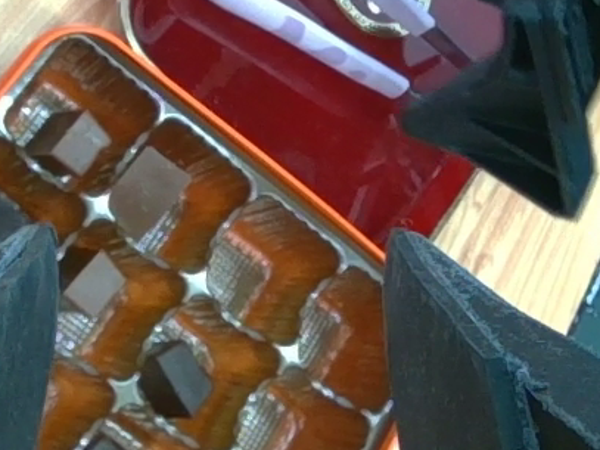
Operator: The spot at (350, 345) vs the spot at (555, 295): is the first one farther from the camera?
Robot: no
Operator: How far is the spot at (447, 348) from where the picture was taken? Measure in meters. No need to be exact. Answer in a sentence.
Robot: Along the camera's viewing axis, the spot at (447, 348) is 0.11 m out.
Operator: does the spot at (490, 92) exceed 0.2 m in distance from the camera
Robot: yes
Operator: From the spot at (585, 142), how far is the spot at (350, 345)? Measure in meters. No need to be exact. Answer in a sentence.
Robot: As the crow flies, the spot at (585, 142) to the spot at (350, 345) is 0.12 m.
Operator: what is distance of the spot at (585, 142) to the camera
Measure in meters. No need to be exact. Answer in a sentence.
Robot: In this image, the depth of the spot at (585, 142) is roughly 0.31 m.
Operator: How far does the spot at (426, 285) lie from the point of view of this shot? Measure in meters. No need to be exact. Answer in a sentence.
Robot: From the look of it, the spot at (426, 285) is 0.12 m from the camera.
